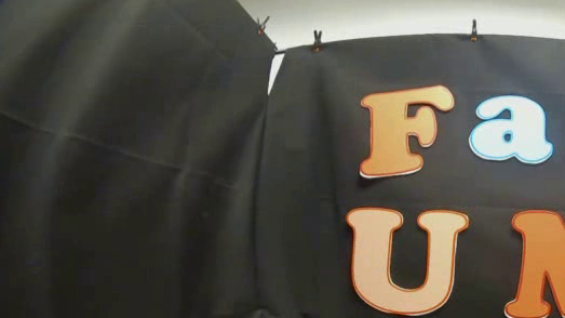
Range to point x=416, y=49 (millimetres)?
Its depth is about 996mm.
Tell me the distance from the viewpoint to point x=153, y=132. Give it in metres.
Maybe 0.695m.
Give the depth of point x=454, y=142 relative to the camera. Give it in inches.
It's about 31.8in away.
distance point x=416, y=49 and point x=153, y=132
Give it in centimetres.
Somewhere around 79.9cm.
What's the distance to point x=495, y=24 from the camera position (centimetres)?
Around 93.1cm.
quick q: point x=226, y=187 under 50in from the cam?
Yes
